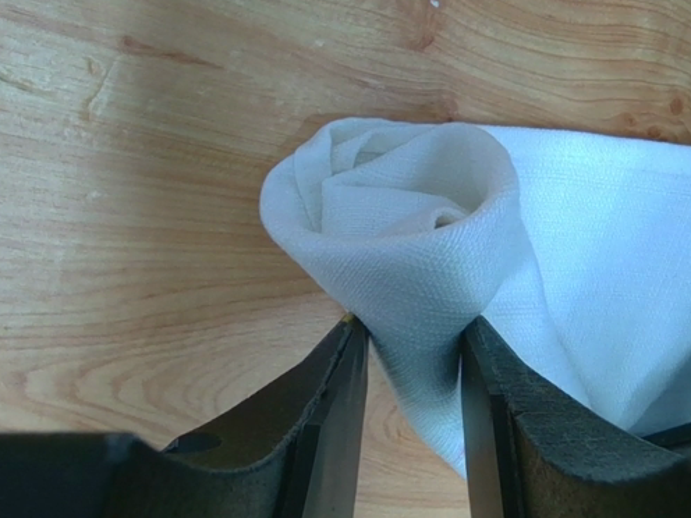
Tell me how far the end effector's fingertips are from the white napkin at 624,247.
3.3 inches.
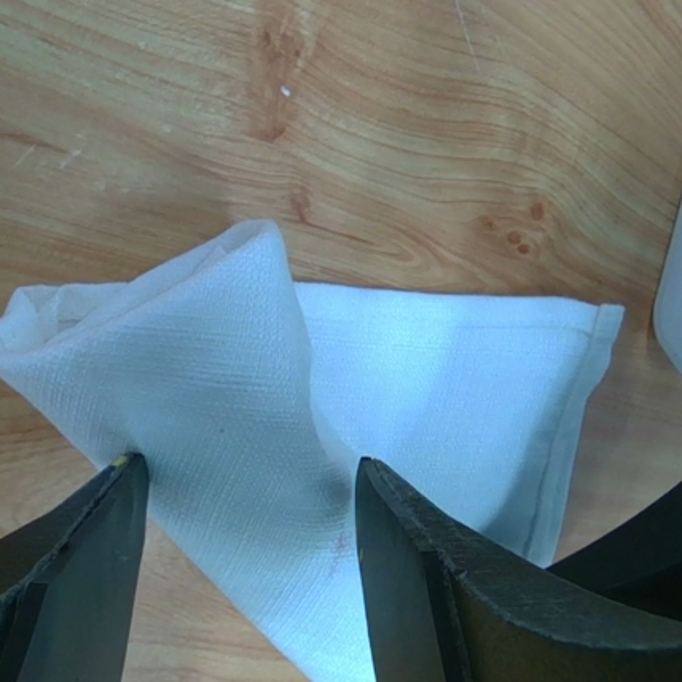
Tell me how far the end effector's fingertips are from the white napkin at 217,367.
1.0 inches.
